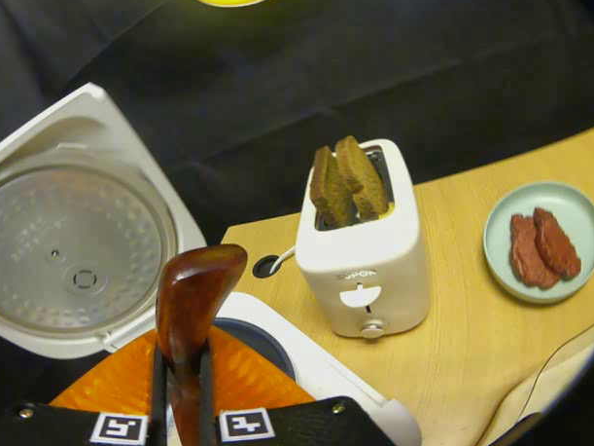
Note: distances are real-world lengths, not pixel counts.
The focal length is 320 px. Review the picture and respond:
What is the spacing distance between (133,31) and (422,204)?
0.71 meters

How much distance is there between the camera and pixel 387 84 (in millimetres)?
526

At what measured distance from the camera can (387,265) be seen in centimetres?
26.8

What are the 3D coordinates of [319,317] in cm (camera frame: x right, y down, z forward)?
(4.1, 15.3, 43.7)

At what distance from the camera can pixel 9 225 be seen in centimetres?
23.4

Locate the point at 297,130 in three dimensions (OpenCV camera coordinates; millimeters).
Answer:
(10, -212, 625)

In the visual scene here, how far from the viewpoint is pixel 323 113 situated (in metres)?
0.59

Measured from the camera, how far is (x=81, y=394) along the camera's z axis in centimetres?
6.7

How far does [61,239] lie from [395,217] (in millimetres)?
373

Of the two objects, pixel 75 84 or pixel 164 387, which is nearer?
pixel 164 387

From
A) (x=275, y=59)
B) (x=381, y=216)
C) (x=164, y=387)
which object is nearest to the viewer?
(x=164, y=387)

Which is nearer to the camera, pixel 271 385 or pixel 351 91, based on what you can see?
pixel 271 385

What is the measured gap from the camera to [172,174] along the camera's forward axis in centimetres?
72.7

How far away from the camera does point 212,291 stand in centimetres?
9.6

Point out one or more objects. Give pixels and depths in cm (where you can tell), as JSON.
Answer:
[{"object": "wooden table", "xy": [468, 346]}, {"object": "pale plate", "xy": [545, 202]}, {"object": "rice cooker", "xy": [322, 370]}, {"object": "white toaster", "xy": [363, 252], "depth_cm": 27.2}]

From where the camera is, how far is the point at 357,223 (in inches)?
12.01

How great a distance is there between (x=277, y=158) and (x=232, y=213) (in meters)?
0.22

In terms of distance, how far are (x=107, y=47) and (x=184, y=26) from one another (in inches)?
8.82
